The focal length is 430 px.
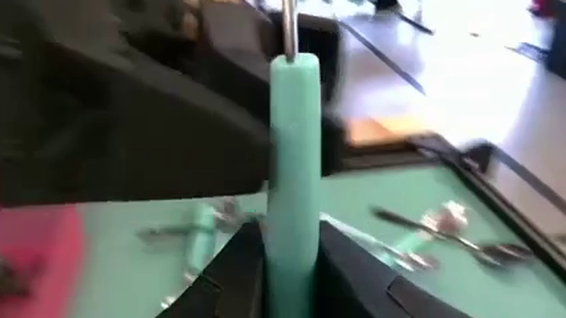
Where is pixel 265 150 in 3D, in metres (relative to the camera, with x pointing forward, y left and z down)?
(0.076, 0.003, -0.001)

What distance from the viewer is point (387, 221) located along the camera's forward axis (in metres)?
0.53

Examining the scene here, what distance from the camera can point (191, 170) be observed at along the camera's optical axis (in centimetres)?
7.9

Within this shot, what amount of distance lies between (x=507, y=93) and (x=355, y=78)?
3.356 feet

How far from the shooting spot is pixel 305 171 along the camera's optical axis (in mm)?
84

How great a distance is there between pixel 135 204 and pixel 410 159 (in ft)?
1.27

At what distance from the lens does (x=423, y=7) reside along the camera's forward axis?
15.303ft

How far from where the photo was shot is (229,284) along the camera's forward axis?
0.232 ft

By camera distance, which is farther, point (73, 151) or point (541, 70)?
point (541, 70)

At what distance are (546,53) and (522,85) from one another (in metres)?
0.45

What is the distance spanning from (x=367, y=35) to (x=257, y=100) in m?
4.44

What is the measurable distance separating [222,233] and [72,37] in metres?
0.43

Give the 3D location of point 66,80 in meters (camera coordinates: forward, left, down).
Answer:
(0.093, 0.048, -0.018)

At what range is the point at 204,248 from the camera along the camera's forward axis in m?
0.48

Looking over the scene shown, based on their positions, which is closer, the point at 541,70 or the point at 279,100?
the point at 279,100

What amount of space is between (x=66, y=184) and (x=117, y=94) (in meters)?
0.03

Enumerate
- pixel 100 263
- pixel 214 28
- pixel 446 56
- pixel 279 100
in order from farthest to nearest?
pixel 446 56
pixel 100 263
pixel 214 28
pixel 279 100

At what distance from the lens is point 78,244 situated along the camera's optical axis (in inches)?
18.36

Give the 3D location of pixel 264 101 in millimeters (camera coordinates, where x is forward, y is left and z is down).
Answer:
(97, 4, -13)

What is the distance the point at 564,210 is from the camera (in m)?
1.91

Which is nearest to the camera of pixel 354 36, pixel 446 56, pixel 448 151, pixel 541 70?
pixel 448 151

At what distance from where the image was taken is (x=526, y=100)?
290.4 cm

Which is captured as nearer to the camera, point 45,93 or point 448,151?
point 45,93
